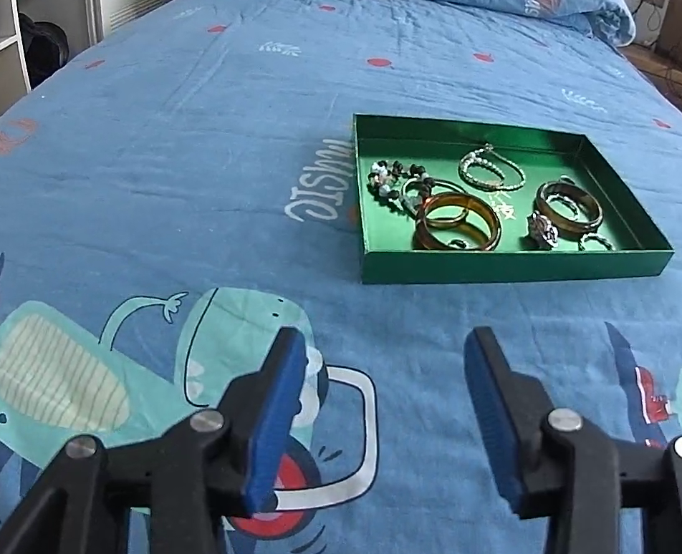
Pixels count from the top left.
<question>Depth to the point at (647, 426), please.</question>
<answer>10.0 inches</answer>
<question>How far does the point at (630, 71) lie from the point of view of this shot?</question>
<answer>36.2 inches</answer>
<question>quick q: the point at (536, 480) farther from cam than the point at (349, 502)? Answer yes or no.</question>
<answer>no</answer>
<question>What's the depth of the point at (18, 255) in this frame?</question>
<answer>13.6 inches</answer>
